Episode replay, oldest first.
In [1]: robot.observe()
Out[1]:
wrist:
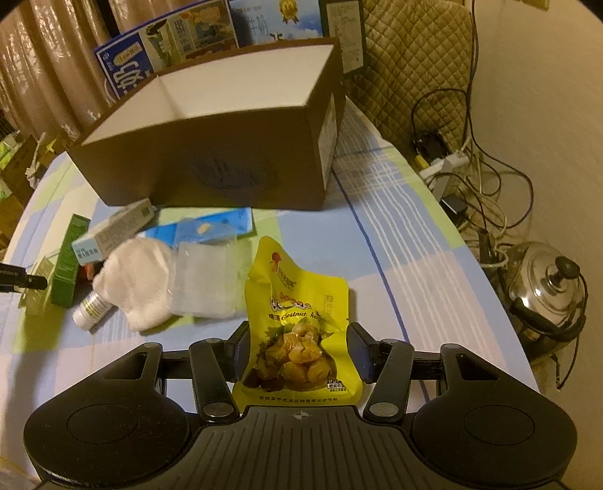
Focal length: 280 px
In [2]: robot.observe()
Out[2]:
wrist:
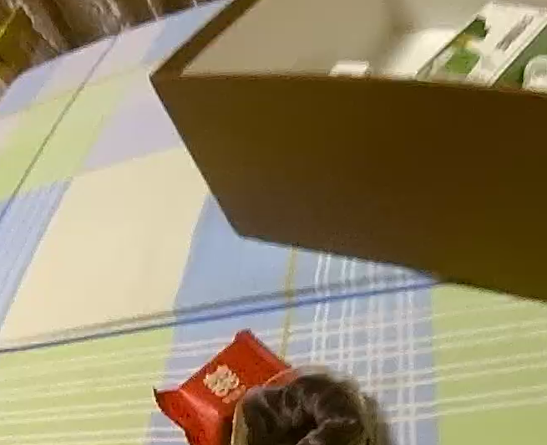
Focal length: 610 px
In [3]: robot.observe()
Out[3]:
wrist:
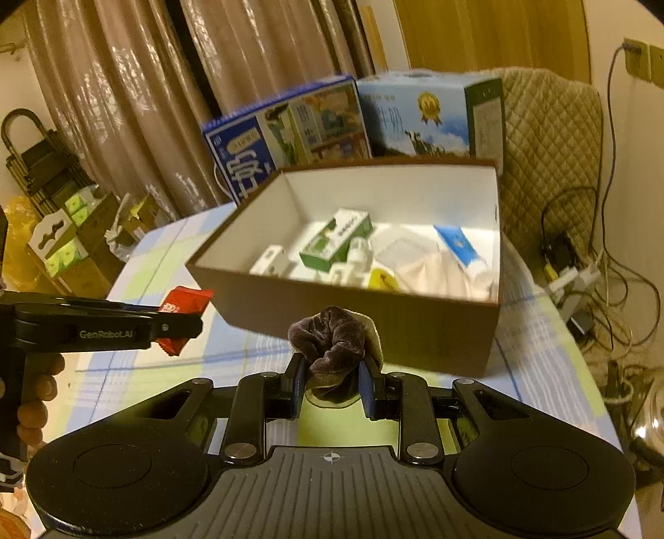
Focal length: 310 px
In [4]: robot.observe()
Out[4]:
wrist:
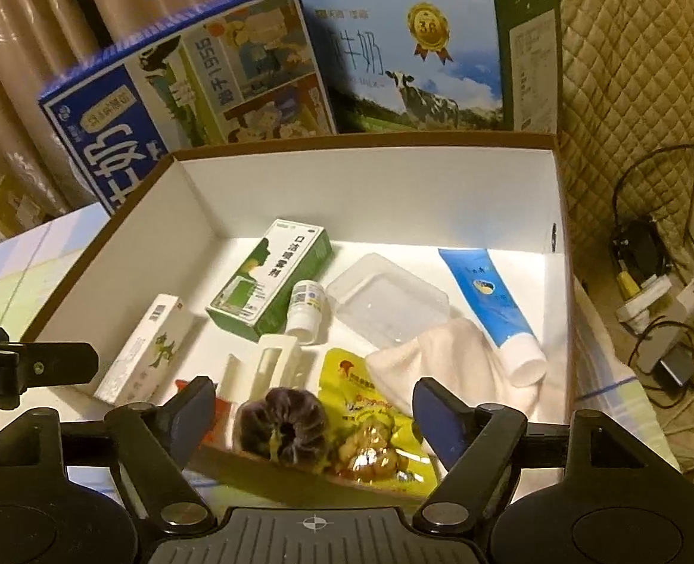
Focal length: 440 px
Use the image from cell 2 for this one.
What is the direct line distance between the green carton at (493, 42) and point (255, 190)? 0.192 m
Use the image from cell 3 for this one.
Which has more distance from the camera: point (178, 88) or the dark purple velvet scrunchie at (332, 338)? point (178, 88)
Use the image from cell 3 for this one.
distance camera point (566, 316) 0.562 m
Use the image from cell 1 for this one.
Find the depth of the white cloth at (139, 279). 0.220 m
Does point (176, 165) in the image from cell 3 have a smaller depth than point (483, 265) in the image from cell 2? no
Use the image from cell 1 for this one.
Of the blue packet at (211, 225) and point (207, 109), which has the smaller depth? the blue packet at (211, 225)
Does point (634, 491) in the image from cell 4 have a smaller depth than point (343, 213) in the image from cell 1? yes
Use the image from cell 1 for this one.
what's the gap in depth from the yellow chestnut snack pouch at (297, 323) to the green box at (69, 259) 0.113 m
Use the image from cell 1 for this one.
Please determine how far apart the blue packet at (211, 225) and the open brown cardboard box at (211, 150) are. 0.080 m
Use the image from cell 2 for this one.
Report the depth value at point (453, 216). 0.264 m
